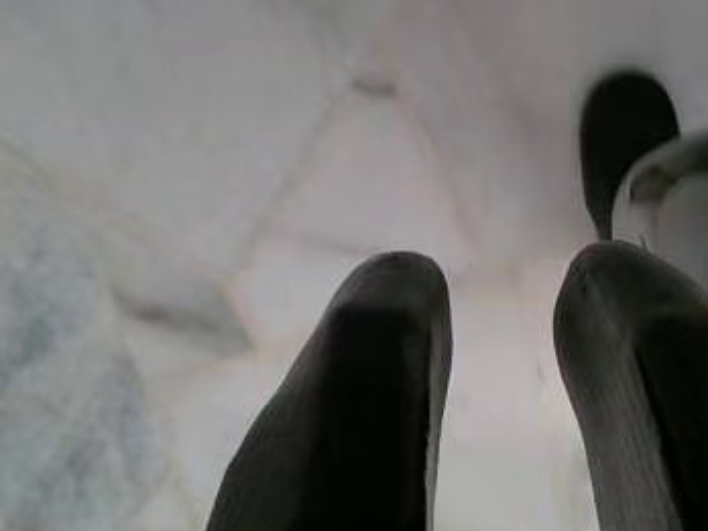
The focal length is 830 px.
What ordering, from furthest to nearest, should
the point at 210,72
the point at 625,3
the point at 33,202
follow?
the point at 33,202 > the point at 210,72 > the point at 625,3

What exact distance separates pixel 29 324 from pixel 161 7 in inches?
11.82

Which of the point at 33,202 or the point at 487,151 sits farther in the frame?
the point at 33,202

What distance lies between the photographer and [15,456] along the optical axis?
0.793 meters

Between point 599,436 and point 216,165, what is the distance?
0.613 m

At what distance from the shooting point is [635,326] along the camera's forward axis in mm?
72

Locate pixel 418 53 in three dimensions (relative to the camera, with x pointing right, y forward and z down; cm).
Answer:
(4.8, 61.6, -15.9)

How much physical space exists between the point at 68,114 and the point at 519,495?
48.6cm

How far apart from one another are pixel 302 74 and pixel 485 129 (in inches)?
5.79

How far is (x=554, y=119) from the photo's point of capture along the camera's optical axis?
607 millimetres

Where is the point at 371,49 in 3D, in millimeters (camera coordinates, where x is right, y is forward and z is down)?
(13, 623, -163)

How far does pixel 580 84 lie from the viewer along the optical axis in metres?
0.596

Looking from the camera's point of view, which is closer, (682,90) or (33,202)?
(682,90)

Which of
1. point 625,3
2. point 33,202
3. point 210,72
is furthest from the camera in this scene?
point 33,202

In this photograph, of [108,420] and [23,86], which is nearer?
[23,86]

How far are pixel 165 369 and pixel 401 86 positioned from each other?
316 millimetres

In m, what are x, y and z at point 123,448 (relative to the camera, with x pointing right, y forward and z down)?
(-0.202, 0.763, 0.161)

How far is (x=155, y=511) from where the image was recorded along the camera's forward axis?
77.3 centimetres

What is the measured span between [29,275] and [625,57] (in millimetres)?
523

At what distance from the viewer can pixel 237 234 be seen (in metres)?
0.686

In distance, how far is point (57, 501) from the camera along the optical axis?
79.5cm

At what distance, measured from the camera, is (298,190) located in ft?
2.180

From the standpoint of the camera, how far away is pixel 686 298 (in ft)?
0.246
